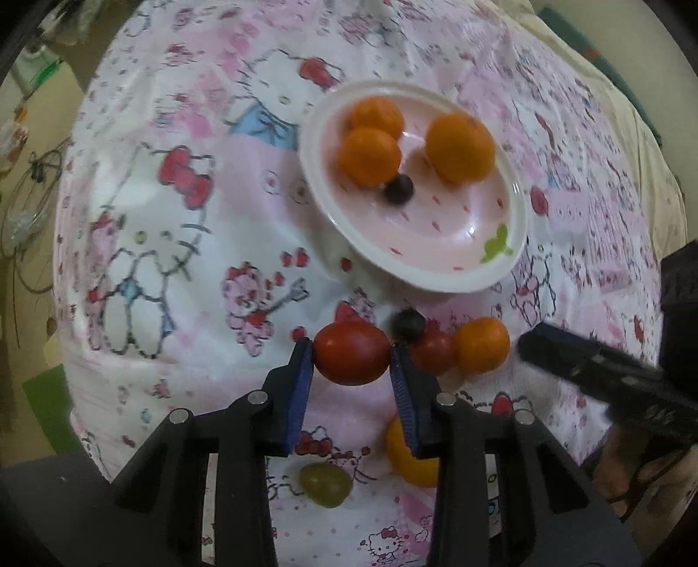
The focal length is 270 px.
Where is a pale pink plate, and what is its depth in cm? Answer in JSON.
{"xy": [459, 239], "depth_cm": 20.0}
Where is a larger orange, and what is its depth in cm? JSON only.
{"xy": [459, 144], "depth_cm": 17.1}
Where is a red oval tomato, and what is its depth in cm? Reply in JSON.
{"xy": [352, 351], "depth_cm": 11.2}
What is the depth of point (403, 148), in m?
0.205
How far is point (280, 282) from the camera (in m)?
0.152
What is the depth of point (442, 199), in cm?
20.6
